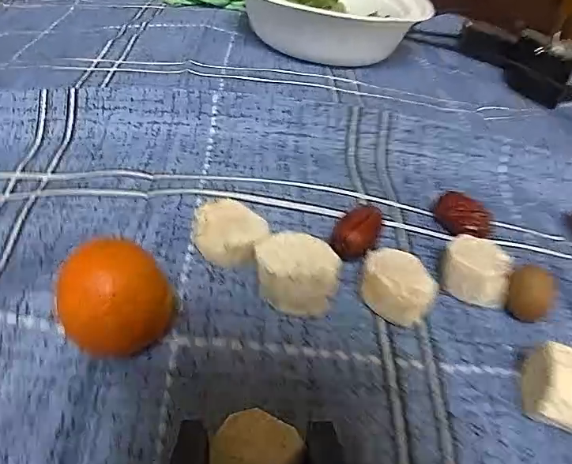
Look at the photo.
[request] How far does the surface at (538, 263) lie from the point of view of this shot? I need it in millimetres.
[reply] It's roughly 202mm from the lens.
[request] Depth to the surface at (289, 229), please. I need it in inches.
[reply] Roughly 7.4in.
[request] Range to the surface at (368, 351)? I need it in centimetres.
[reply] Roughly 15.1cm from the viewpoint.
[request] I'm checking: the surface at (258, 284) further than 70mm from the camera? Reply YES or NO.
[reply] YES
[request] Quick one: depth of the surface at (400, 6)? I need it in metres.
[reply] I'd say 0.346m.
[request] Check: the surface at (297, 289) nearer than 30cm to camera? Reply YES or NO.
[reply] YES
